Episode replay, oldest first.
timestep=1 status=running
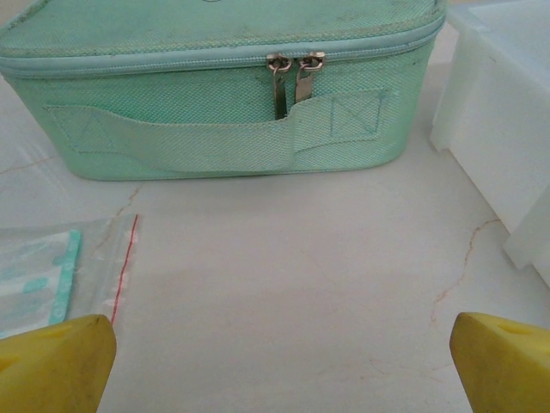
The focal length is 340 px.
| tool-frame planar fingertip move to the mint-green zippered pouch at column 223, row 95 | Left: 2.8 cm / up: 4.9 cm |
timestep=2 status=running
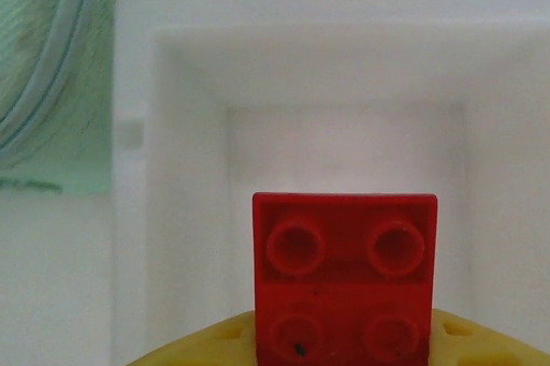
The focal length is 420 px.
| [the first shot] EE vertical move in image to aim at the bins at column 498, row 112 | Up |
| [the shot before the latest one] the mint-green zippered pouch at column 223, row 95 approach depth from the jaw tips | 10.8 cm |
